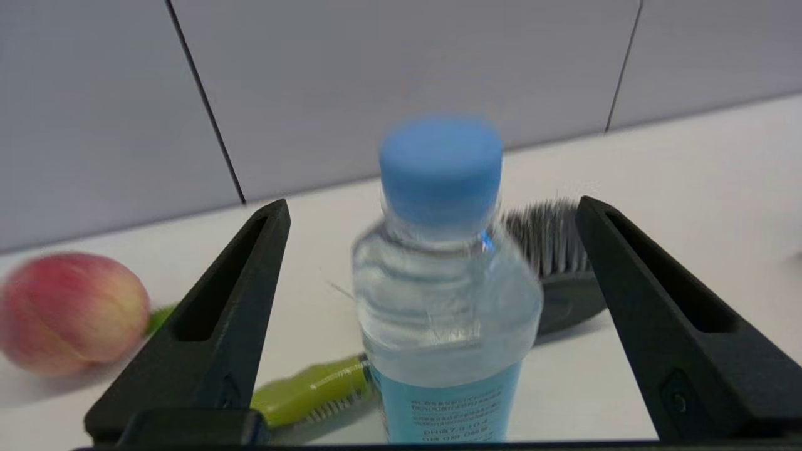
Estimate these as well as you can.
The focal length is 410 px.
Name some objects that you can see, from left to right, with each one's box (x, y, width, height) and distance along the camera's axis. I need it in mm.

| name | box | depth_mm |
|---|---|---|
| red peach | [0, 253, 149, 122] | 222 |
| green marker | [146, 305, 226, 123] | 211 |
| black brush | [502, 199, 104, 138] | 263 |

